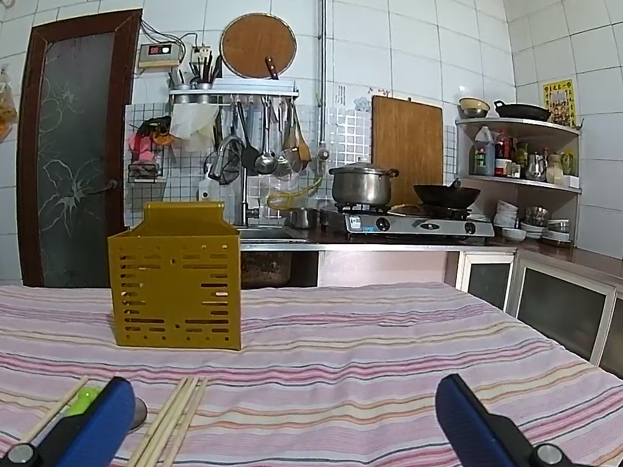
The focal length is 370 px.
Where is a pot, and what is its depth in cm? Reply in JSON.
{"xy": [359, 182], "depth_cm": 135.9}
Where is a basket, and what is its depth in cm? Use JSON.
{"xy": [175, 268], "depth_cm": 38.7}
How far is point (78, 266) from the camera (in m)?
1.655
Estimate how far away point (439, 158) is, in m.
1.779
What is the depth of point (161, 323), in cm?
39.9
